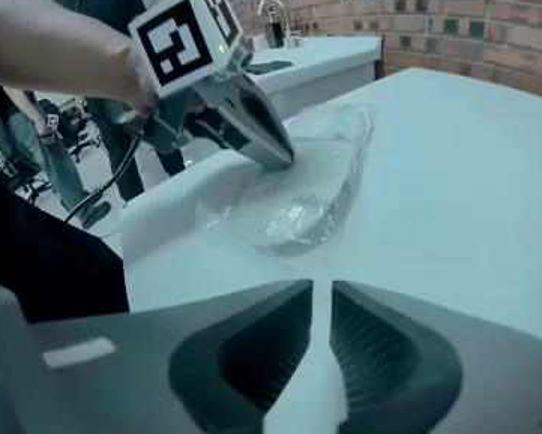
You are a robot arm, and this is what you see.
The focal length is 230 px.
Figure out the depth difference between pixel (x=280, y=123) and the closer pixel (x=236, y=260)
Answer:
Close to 3.5cm.
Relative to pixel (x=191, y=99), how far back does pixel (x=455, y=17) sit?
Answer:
Pixel (x=455, y=17) is 14.5cm farther back.
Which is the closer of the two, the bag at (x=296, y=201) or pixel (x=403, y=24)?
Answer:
Looks like the bag at (x=296, y=201).
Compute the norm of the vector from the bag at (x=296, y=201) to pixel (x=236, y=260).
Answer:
About 7.9cm apart.
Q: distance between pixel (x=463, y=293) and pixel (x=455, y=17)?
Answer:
69.6cm
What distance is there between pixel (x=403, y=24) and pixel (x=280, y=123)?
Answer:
About 64.9cm apart.
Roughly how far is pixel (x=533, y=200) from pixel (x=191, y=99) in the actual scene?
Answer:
Around 36.1cm.
